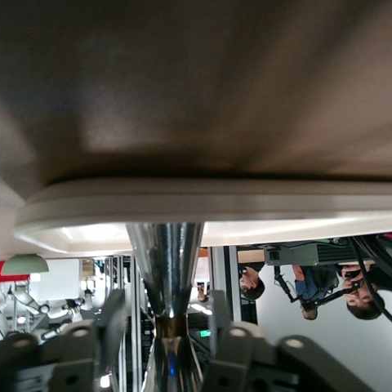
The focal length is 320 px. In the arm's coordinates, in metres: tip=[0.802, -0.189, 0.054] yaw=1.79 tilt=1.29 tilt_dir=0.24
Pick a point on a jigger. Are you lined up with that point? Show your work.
Jigger: pixel (164, 261)
Spot straight below the gripper: (161, 236)
Offset right in the image ≈ 0.004 m
Offset up in the image ≈ 0.051 m, ignoring height (the point only appears below the landing spot because of the viewpoint)
Image right, in the arm's axes = (cos(yaw), sin(yaw)) = (cos(1.79), sin(1.79)) = (-0.217, 0.976)
Image up, in the arm's axes = (-sin(yaw), cos(yaw)) = (-0.976, -0.217)
Move = offset right × image right + offset up × image up = 0.004 × (-0.217, 0.976) + 0.051 × (-0.976, -0.217) = (-0.051, -0.007) m
New position = tip + move = (0.802, -0.189) + (-0.051, -0.007) = (0.751, -0.196) m
Distance to move = √((-0.051)² + (-0.007)²) = 0.051 m
Lined up (within 0.02 m)? 0.051 ≥ 0.02, so no
